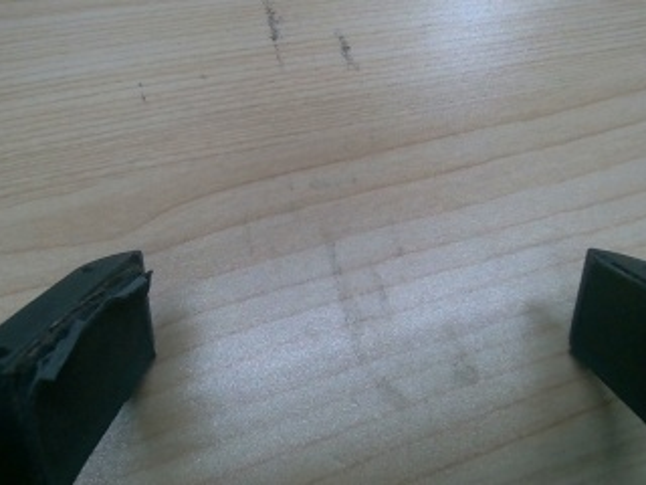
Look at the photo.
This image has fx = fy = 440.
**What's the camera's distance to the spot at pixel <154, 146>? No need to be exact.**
approx. 12 centimeters

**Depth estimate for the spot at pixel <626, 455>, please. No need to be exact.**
approx. 9 centimeters

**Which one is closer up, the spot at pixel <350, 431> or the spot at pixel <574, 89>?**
the spot at pixel <350, 431>

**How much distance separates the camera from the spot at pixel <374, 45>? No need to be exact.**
approx. 14 centimeters

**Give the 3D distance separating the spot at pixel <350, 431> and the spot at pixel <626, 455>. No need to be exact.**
approx. 6 centimeters

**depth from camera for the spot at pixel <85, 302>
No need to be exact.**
approx. 7 centimeters

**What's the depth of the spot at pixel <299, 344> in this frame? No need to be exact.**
approx. 10 centimeters

